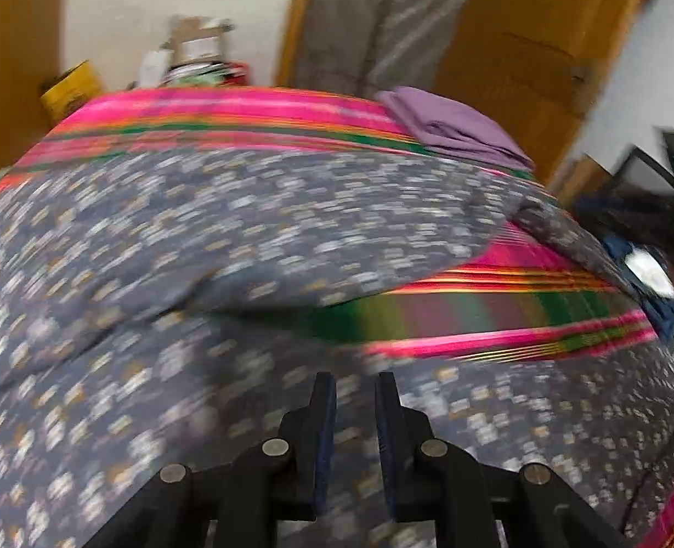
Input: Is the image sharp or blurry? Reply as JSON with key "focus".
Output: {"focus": "blurry"}
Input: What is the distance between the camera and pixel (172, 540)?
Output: 44 mm
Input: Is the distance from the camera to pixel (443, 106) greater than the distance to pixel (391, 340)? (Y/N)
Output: Y
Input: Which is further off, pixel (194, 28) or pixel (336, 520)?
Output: pixel (194, 28)
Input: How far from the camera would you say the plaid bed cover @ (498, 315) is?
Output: 223 mm
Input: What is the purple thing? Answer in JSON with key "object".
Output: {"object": "folded cloth"}
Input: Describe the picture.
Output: A black two-fingered gripper is held over a bed with a rumpled grey patterned cloth spread across a brightly striped cover, with a folded purple cloth near the far edge.
